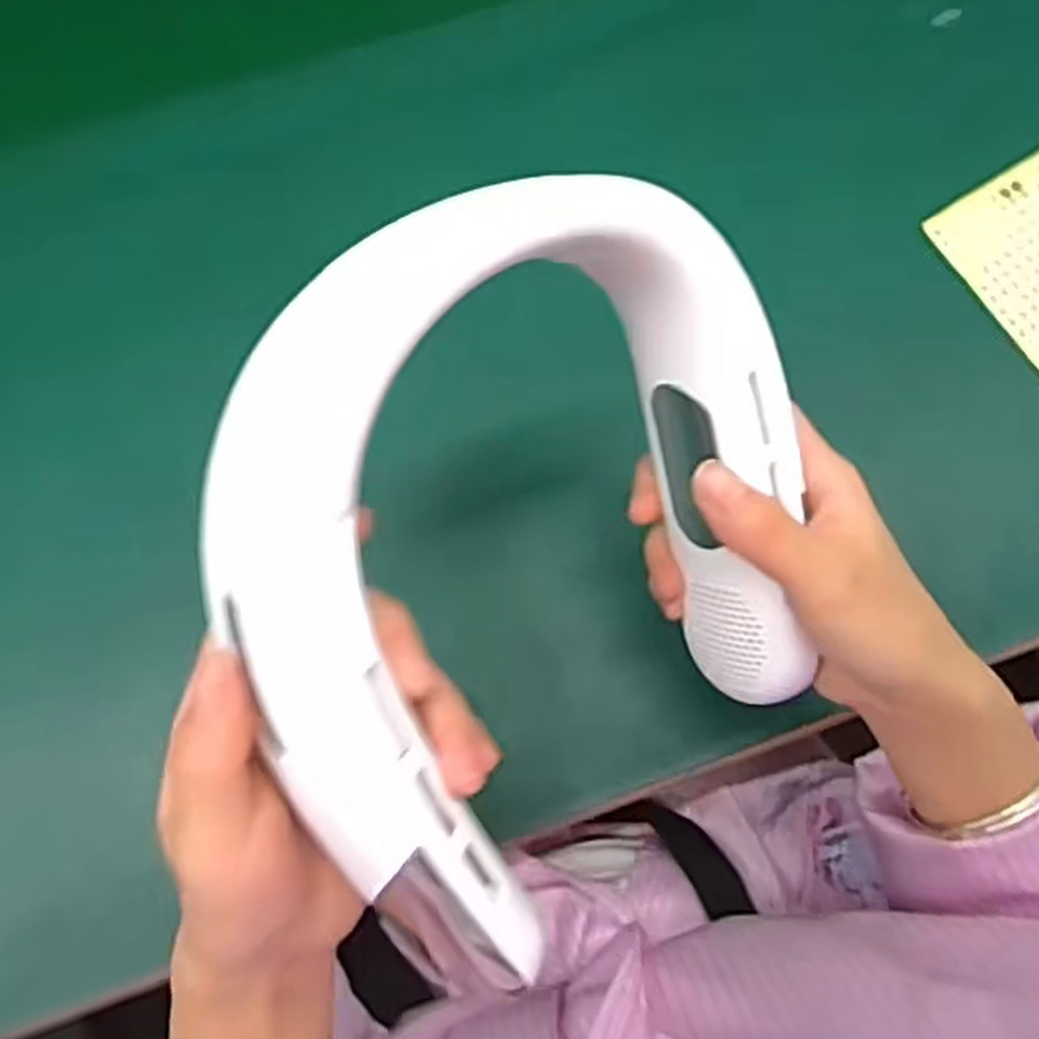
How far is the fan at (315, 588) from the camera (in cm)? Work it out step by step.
Edges: (526, 179), (526, 987)
Physical size ~ 22.6 cm
Size in pixels = 987 - 179 = 808 px
Focal length ~ 950 px
Distance = focal length * physical size / size in pixels = 950 * 22.6 / 808 = 26.6 cm
